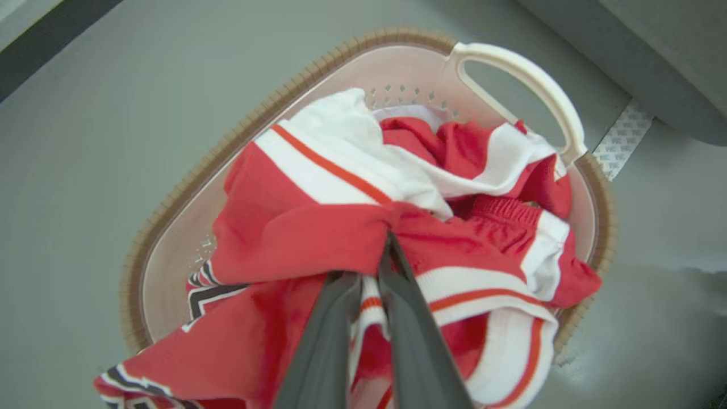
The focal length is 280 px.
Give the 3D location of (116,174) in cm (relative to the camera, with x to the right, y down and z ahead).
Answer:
(-31.3, -5.2, 33.8)

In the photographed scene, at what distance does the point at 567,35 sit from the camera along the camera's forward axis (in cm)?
31.7

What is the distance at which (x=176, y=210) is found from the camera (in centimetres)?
18.4

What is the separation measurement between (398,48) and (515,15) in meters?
0.29

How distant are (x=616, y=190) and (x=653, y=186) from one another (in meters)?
0.05

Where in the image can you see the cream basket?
(170, 199)

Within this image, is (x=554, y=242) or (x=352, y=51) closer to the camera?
(x=554, y=242)

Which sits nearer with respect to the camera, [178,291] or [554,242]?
[554,242]

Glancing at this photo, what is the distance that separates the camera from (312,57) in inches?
14.37

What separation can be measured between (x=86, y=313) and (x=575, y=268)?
1.579 feet

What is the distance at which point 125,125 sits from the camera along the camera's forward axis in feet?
1.14

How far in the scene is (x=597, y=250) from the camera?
17.1cm

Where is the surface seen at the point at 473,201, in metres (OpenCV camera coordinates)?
(0.065, -0.008, 0.164)

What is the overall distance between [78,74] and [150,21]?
12.3 cm

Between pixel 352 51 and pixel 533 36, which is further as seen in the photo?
pixel 533 36

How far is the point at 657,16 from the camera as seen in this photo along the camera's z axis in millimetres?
227

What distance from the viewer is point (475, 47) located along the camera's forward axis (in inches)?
7.23

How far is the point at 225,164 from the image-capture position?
0.19 m
